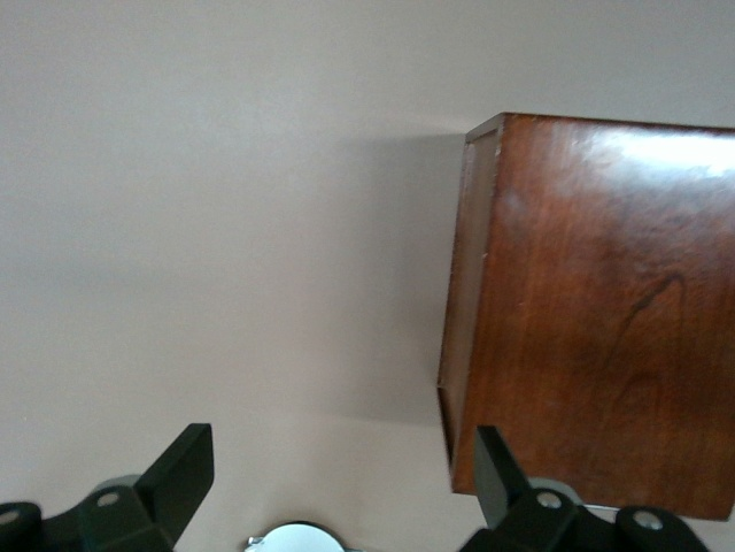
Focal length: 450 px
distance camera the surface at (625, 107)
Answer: From the viewpoint of this photo, the surface at (625, 107) is 20.8 in away.
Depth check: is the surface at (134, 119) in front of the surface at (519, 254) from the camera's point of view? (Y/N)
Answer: N
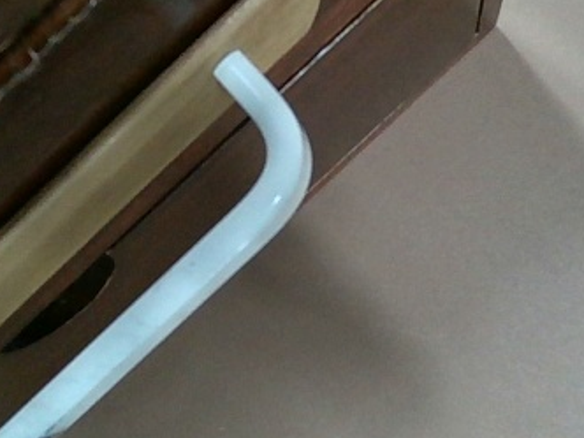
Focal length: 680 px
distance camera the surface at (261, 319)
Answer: From the viewpoint of this photo, the surface at (261, 319) is 11.4 in away.
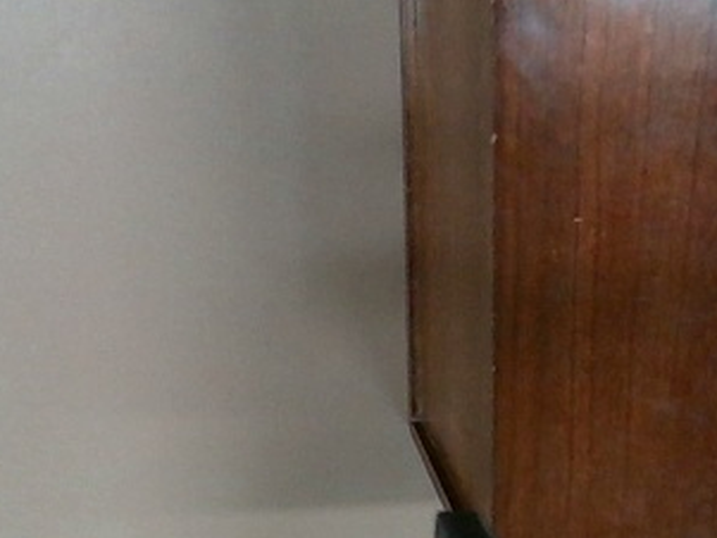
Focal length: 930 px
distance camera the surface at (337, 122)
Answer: From the viewpoint of this photo, the surface at (337, 122) is 24.0 in away.
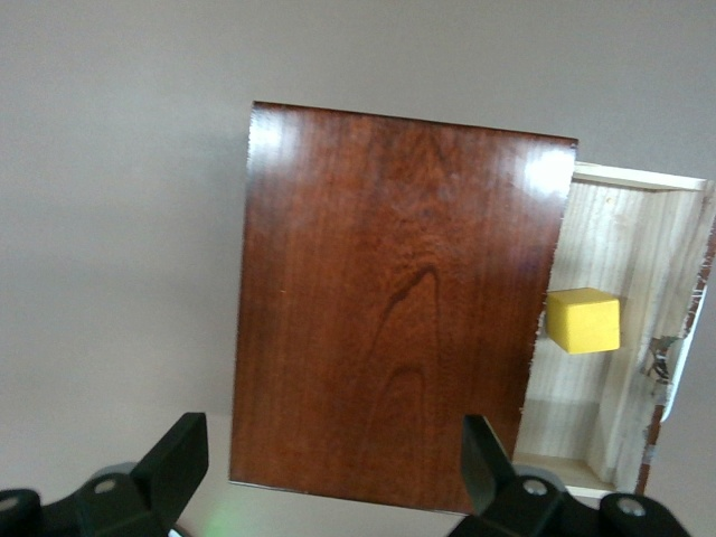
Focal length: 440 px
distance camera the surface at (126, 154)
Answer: From the viewpoint of this photo, the surface at (126, 154) is 22.4 in away.
